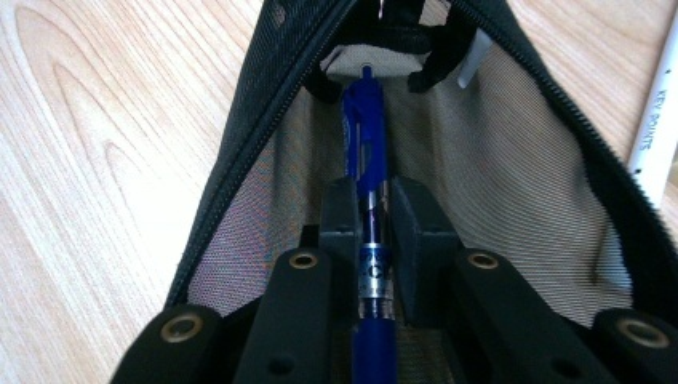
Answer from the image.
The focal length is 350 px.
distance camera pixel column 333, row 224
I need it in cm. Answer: It's about 7.9 cm away.
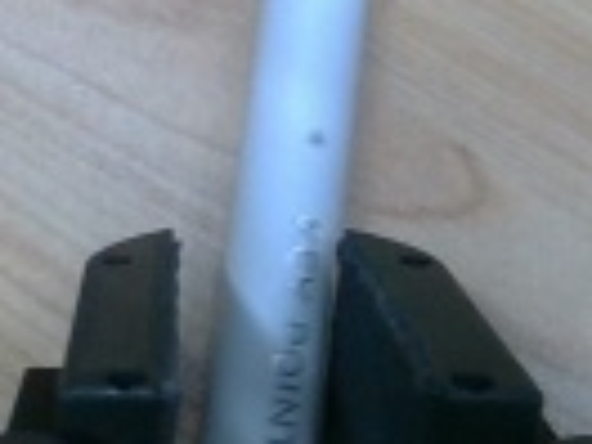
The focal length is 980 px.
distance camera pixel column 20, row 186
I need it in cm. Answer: It's about 11.7 cm away.
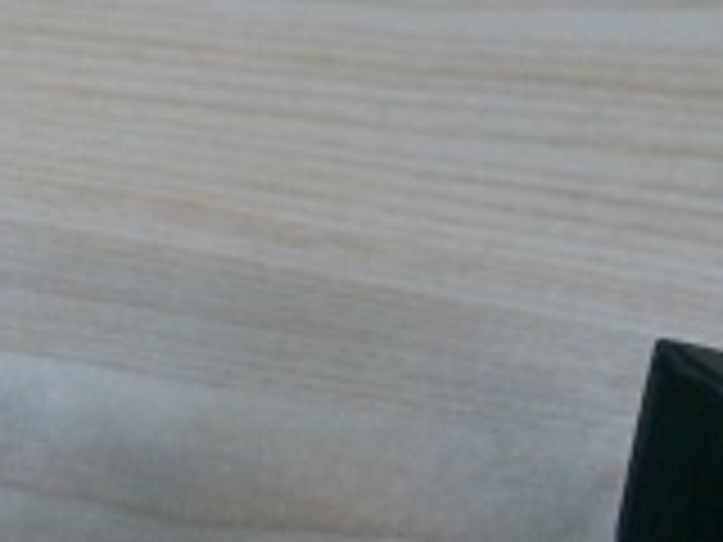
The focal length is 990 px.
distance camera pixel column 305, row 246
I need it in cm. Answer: It's about 14.2 cm away.
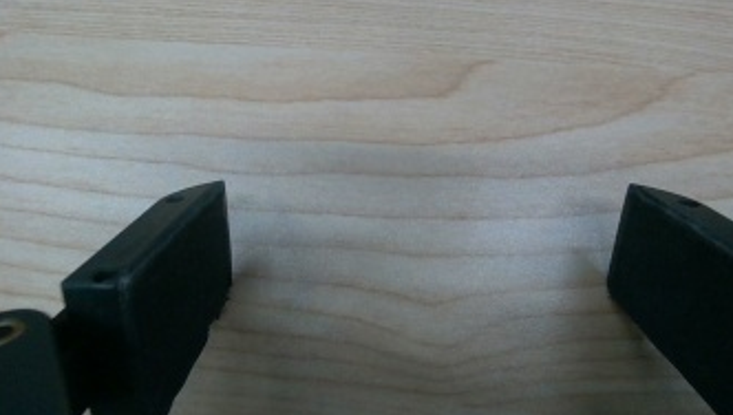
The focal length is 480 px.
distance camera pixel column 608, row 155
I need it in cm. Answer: It's about 11.5 cm away.
